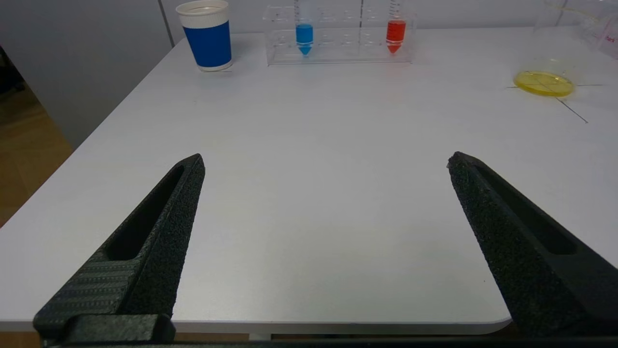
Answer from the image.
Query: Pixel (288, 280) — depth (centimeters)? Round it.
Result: 23 cm
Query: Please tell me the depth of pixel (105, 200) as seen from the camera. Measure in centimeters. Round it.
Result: 30 cm
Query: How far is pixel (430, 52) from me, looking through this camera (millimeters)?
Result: 538 mm
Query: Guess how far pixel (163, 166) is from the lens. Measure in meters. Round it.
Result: 0.33 m
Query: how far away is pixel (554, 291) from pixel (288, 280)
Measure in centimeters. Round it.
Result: 18 cm
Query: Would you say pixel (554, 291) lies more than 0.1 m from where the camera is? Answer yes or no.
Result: no
